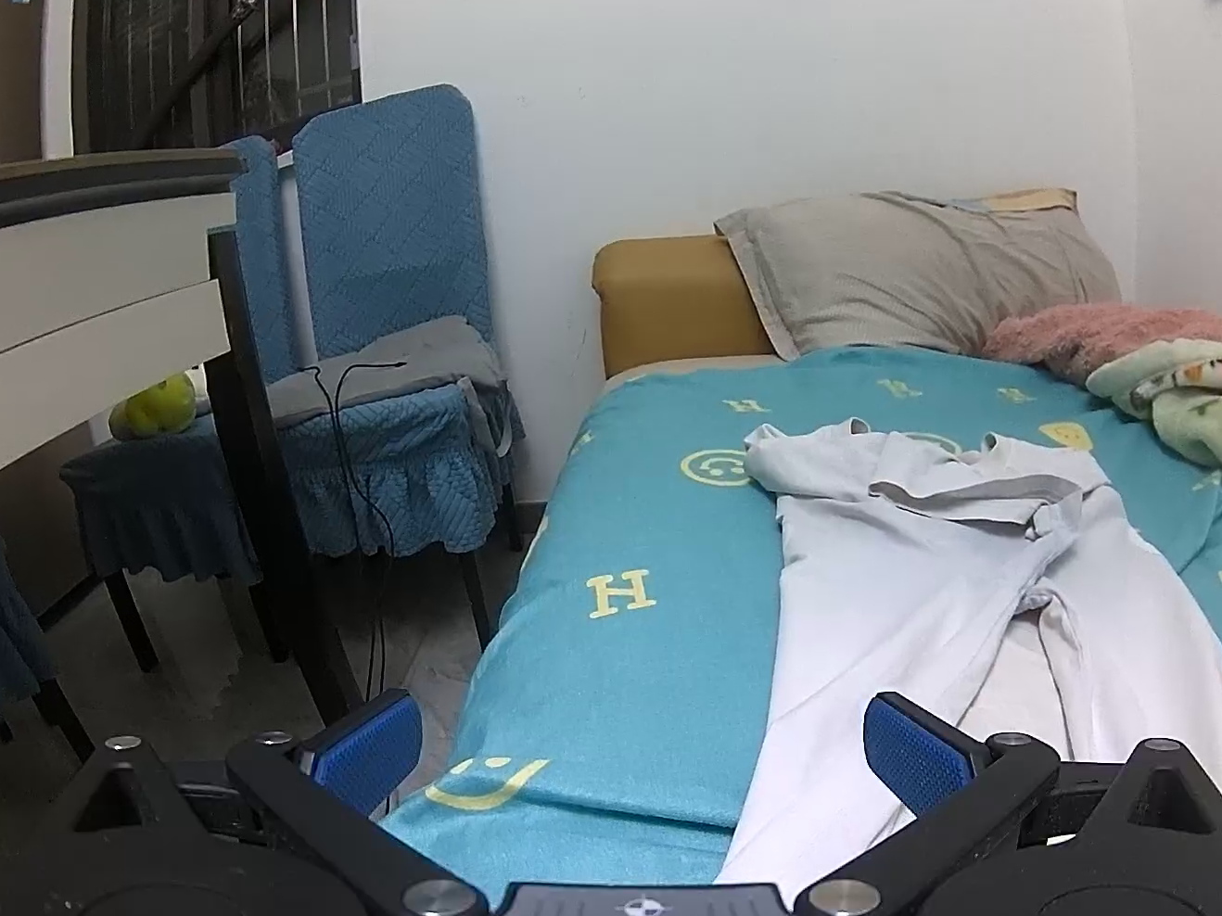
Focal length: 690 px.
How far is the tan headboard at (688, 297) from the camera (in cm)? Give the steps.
Real size ≈ 23.6 cm
Edge pixels: (601, 310), (747, 289)
Size in the image = √((747 - 601)² + (310 - 289)²) = 148 px
Distance from the camera = focal length × real size / size in the image = 690 × 23.6 / 148 = 110.0 cm
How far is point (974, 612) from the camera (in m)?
0.36
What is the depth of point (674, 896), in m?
0.06
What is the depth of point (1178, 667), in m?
0.29
